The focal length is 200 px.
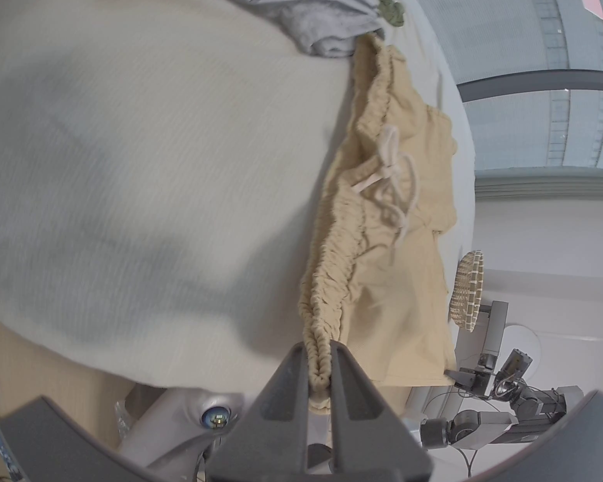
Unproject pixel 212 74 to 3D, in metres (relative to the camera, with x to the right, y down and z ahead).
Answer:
(-0.054, -0.097, 0.091)

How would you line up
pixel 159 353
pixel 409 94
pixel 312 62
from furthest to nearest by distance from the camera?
1. pixel 409 94
2. pixel 312 62
3. pixel 159 353

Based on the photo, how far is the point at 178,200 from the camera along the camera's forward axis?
0.092m

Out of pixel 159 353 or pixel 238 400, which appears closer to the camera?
pixel 159 353

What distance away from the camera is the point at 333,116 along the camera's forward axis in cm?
15.5

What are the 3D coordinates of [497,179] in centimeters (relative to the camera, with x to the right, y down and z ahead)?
(178.2, -56.1, 128.8)

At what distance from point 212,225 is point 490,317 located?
2.573 meters

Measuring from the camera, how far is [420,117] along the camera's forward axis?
0.195 metres

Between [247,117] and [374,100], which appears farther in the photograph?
[374,100]

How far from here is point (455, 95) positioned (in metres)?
0.653

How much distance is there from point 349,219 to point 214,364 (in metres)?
0.133

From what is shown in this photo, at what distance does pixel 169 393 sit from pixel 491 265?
2.246 meters

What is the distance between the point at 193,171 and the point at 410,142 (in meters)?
0.251

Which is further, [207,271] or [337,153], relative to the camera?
[337,153]

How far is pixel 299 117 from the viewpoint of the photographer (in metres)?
0.133

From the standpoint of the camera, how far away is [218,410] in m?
0.119

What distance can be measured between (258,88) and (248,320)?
0.150 meters

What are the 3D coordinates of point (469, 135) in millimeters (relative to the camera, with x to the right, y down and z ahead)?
(1019, -650, 892)

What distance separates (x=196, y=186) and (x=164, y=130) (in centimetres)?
3.4

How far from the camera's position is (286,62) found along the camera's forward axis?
0.121 meters

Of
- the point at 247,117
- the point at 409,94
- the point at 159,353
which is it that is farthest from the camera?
the point at 409,94

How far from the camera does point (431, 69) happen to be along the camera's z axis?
0.372m

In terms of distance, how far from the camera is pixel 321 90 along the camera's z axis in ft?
0.472
